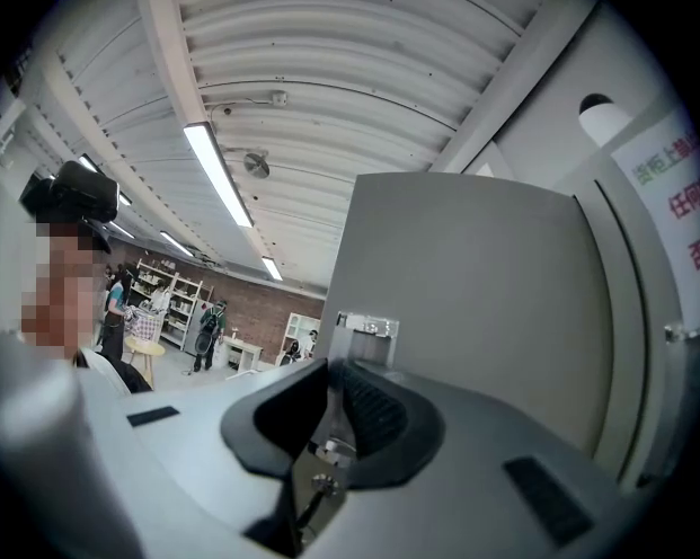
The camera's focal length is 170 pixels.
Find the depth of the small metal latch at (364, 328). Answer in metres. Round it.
around 0.1 m
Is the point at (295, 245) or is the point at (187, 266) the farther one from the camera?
the point at (187, 266)
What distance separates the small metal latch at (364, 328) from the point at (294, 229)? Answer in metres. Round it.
around 2.5 m
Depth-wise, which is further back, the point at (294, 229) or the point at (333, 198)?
the point at (294, 229)
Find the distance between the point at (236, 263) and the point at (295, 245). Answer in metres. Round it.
around 2.7 m
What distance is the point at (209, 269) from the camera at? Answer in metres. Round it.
around 4.3 m
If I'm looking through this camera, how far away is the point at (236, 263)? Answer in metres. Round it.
around 4.2 m
